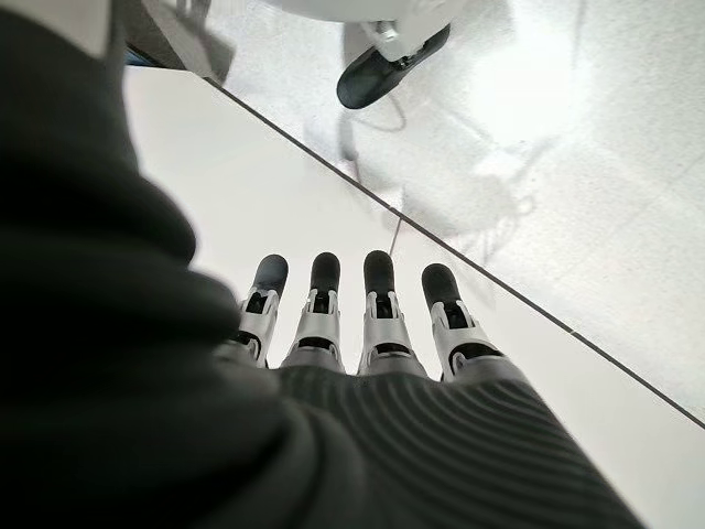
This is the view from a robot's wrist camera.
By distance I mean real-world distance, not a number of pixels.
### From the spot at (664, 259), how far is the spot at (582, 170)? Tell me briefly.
About 19.5 centimeters, straight-line.

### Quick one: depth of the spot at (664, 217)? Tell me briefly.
I'd say 48.2 centimeters.

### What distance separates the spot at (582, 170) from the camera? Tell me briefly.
Somewhere near 48.6 centimeters.

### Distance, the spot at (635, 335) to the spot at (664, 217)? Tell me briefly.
Best guess: 20.3 centimeters.

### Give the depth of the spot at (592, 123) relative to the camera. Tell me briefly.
45.9 centimeters from the camera.

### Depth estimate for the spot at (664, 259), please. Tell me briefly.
Maybe 50.1 centimeters.

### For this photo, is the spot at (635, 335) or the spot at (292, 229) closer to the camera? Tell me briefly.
The spot at (292, 229), it seems.

